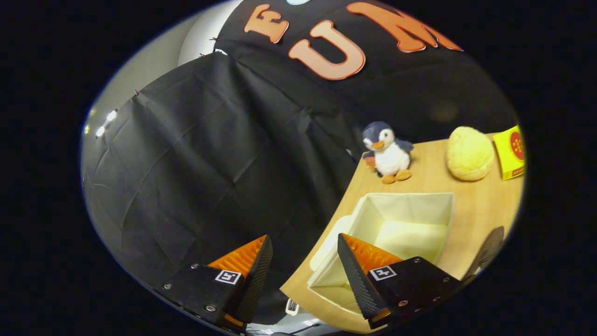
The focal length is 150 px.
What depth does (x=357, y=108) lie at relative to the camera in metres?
0.669

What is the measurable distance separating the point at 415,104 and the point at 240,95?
0.903 m

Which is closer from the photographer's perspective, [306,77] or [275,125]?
[306,77]

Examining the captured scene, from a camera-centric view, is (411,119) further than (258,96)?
No

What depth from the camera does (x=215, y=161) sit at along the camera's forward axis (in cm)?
65.0

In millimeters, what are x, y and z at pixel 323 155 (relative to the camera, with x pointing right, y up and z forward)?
(122, 127, 927)

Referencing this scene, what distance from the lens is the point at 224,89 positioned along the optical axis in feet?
2.305

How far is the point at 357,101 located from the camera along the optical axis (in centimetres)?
63.3

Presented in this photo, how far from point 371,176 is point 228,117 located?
0.796 meters

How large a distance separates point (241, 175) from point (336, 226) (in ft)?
1.661

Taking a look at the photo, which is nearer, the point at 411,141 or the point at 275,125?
the point at 411,141

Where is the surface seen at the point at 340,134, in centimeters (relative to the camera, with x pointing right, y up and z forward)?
(22.7, 27.8, 89.1)

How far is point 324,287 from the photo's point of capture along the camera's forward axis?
0.716 ft

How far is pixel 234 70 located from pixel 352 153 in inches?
41.08

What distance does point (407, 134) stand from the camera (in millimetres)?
591

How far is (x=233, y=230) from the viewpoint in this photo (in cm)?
62.7

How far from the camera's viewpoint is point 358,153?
94.6cm
